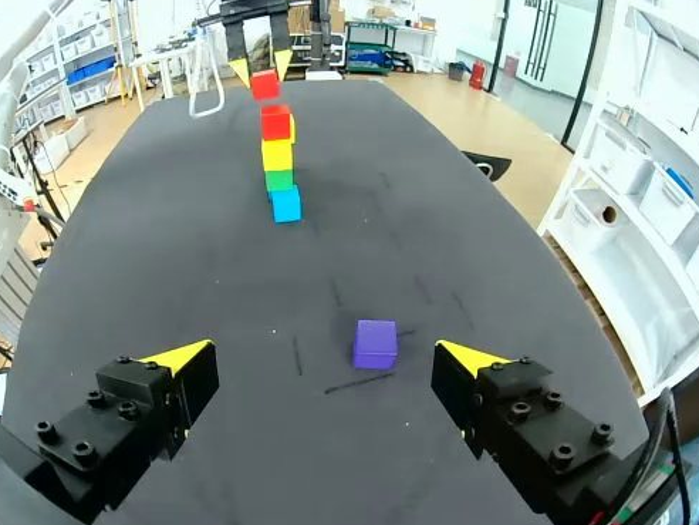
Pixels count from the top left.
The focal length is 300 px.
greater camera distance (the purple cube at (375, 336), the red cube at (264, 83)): the red cube
